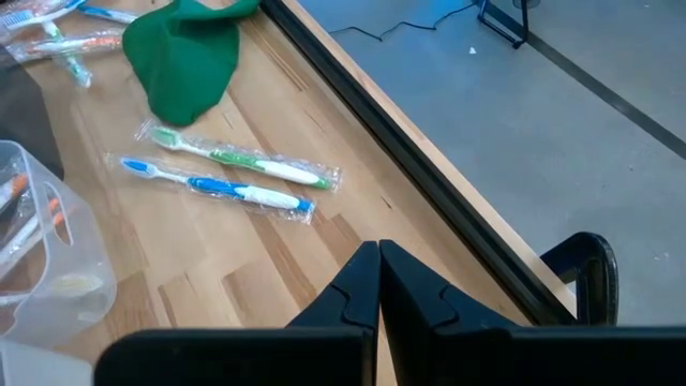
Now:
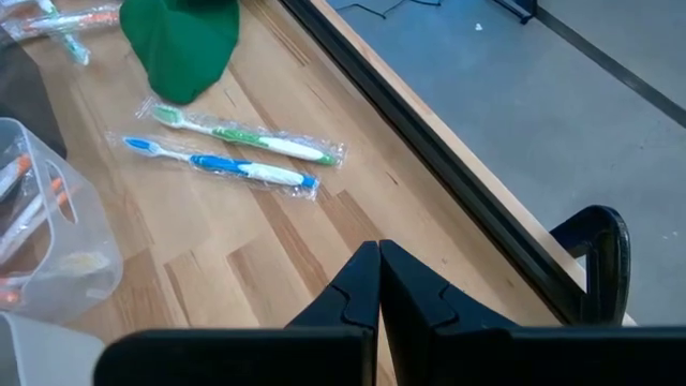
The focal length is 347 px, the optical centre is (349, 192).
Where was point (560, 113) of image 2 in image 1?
[551, 135]
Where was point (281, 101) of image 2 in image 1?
[278, 125]
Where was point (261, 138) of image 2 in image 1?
[257, 162]
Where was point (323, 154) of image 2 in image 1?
[318, 178]
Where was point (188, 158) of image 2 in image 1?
[185, 180]
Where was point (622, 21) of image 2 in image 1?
[609, 48]
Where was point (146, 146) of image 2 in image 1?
[143, 168]
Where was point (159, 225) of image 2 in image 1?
[154, 247]
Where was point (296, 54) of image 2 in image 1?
[294, 79]
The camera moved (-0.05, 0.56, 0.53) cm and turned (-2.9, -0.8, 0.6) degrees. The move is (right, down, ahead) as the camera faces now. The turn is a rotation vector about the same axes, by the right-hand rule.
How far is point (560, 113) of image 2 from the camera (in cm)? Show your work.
Match in image 1: (551, 135)
Lens distortion: small
Corrected for the turn = (551, 135) rotated by (2.9, 0.8, -0.6) degrees = (559, 114)
Shift in x = 559 - 560 = -1 px, too small to triangulate
Depth by eye ≈ 137.6 cm
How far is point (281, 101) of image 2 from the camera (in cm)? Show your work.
Match in image 1: (278, 125)
Lens distortion: small
Corrected for the turn = (278, 125) rotated by (2.9, 0.8, -0.6) degrees = (281, 108)
Shift in y = 108 - 101 = 7 px, too small to triangulate
Depth by eye ≈ 34.7 cm
